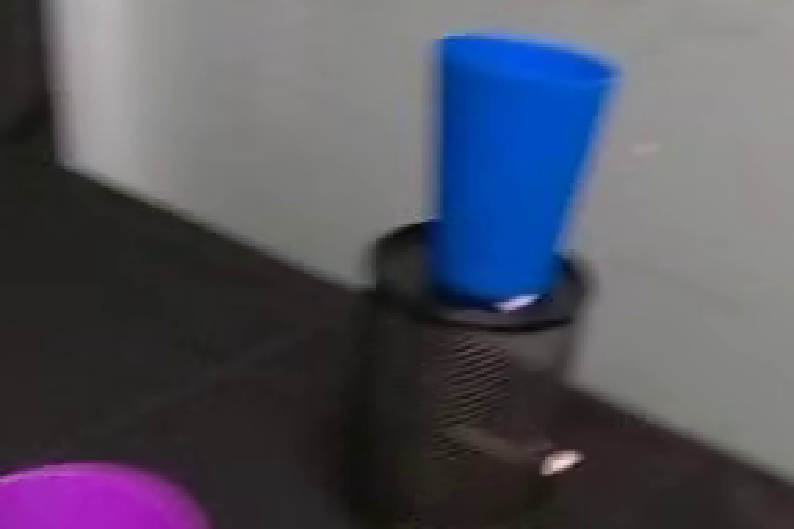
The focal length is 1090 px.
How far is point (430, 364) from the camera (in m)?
0.373
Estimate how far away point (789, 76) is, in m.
0.701
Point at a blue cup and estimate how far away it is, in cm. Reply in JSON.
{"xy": [524, 101], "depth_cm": 34.5}
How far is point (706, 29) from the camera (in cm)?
72.2
